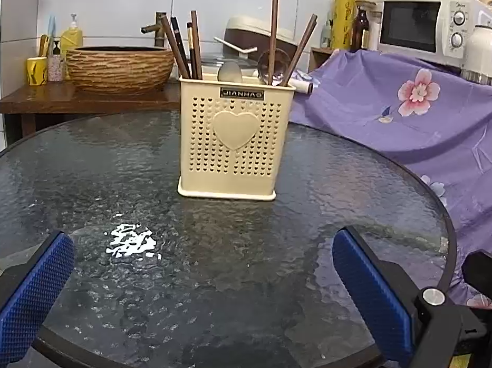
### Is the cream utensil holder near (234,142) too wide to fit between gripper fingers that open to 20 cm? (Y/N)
N

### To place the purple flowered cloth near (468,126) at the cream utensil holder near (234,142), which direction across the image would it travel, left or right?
Left

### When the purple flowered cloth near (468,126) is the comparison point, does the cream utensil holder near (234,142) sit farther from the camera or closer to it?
Closer

